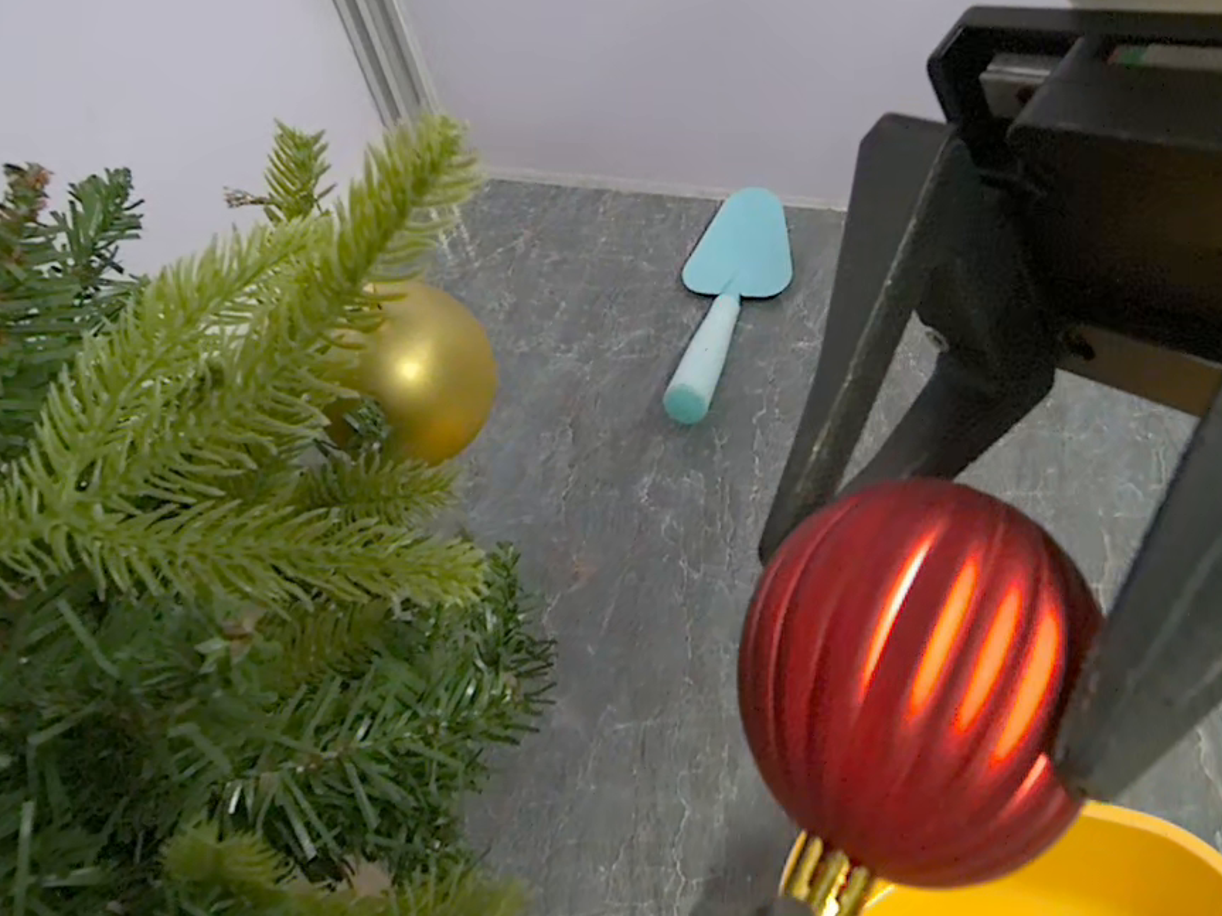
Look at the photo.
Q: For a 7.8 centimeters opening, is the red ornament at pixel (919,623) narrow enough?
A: yes
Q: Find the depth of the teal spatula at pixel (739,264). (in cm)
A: 63.6 centimeters
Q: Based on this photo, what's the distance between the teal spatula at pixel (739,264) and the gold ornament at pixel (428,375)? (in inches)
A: 14.5 inches
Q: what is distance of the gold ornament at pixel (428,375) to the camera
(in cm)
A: 29.2 centimeters
